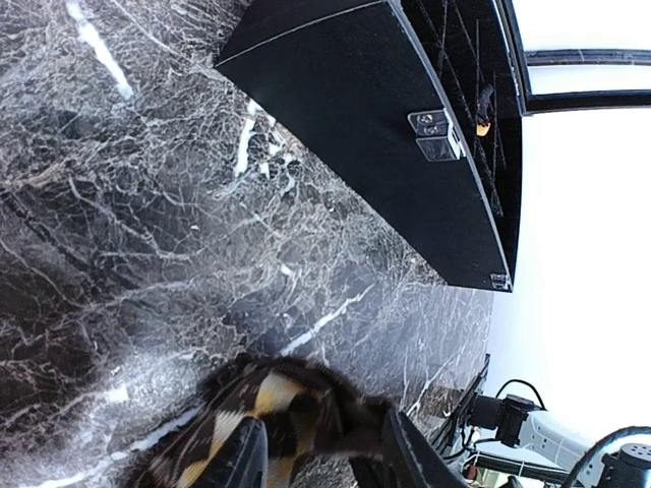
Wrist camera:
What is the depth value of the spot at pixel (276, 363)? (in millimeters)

163 millimeters

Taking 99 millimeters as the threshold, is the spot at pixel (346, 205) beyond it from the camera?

Yes

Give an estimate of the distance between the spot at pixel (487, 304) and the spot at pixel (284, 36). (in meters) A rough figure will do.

0.66 meters

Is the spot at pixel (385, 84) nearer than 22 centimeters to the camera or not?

Yes

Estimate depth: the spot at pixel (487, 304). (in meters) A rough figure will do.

0.63 meters

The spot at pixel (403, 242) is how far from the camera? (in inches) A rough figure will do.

11 inches

